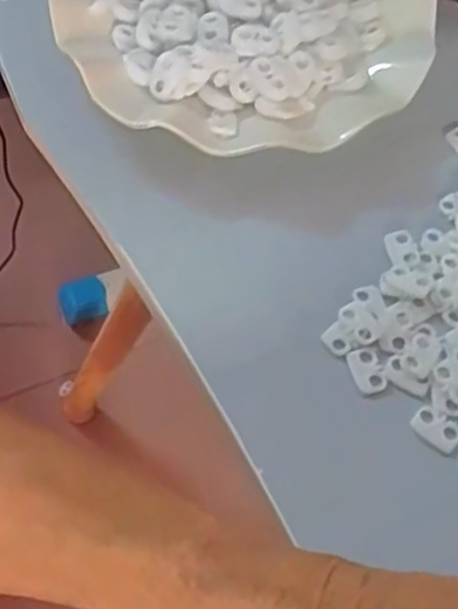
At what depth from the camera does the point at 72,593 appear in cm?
25.5

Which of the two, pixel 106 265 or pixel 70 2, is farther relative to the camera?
pixel 106 265

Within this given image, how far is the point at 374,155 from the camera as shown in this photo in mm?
351

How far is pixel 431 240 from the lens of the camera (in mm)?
340

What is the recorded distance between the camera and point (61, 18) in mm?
349

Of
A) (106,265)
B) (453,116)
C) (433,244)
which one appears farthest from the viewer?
(106,265)

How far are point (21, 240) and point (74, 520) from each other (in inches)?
36.29

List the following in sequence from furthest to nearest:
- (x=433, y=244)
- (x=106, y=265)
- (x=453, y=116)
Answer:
(x=106, y=265), (x=453, y=116), (x=433, y=244)

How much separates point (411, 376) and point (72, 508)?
138mm

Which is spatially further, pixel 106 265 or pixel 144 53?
pixel 106 265

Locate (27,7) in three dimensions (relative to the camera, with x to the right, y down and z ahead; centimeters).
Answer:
(-9.8, -14.5, 37.3)

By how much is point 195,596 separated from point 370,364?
11.7 centimetres

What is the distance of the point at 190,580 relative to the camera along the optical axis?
9.28 inches

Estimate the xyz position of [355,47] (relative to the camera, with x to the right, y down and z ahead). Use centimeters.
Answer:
(6.0, -12.1, 36.6)

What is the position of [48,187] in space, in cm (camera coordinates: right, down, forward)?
(-25.6, -16.6, 110.3)

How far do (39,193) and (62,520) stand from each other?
916 mm

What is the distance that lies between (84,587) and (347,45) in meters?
0.26

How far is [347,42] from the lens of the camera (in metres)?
0.36

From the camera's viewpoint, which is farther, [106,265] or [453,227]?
[106,265]

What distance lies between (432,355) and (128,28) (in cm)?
20.0

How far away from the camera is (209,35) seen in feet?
1.14

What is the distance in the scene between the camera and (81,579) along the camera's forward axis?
0.828 feet

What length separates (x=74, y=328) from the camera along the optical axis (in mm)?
1129
